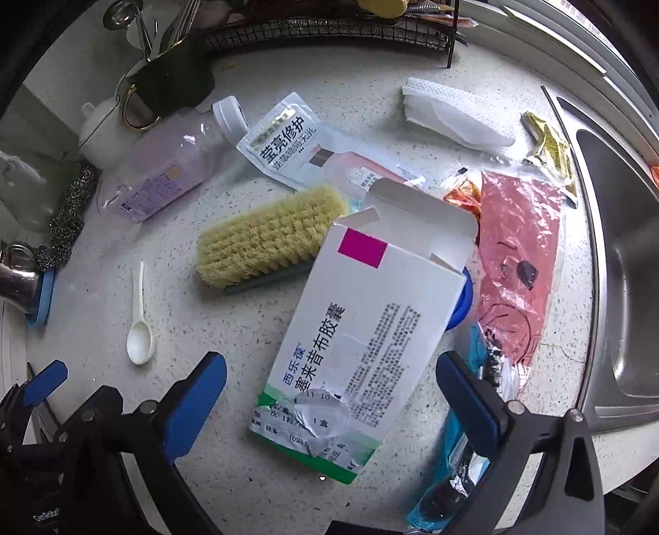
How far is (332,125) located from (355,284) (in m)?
0.14

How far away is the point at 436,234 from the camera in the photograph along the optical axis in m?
0.10

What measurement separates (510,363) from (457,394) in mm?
53

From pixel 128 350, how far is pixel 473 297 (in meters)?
0.24

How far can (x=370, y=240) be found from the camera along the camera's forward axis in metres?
0.09

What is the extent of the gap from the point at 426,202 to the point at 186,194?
178mm

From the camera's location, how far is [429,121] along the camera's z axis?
0.15 meters

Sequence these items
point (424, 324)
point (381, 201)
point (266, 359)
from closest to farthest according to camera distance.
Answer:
point (424, 324) → point (381, 201) → point (266, 359)

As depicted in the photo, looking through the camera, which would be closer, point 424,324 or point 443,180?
point 424,324

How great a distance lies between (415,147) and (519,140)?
0.365 ft

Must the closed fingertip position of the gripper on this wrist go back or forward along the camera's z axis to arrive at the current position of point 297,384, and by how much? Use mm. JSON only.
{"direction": "back", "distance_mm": 31}

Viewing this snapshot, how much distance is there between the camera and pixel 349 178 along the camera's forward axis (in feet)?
0.50

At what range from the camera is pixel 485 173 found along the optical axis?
0.10 metres

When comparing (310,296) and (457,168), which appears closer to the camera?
(310,296)

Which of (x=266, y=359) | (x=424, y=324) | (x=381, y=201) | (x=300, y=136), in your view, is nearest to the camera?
(x=424, y=324)

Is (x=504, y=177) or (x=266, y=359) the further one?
(x=266, y=359)

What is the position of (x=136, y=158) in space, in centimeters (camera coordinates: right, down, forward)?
(-15.1, -9.4, 13.4)

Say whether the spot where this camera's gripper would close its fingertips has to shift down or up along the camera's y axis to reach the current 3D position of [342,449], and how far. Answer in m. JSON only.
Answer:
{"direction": "down", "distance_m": 0.037}

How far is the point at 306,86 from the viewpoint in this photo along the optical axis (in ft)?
0.62

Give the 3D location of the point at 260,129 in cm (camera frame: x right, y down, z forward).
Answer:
(-4.9, -10.4, 14.7)

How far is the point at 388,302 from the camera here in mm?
91

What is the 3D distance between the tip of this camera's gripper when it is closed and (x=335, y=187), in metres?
0.10

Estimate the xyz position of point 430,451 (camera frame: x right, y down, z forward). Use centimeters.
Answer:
(5.7, 9.8, 11.2)

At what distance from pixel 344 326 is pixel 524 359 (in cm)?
10.9

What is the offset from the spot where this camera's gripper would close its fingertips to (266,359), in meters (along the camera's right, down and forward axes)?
(-0.038, 0.009, 0.006)

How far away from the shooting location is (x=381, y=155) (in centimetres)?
15.6

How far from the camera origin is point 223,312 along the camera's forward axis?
145mm
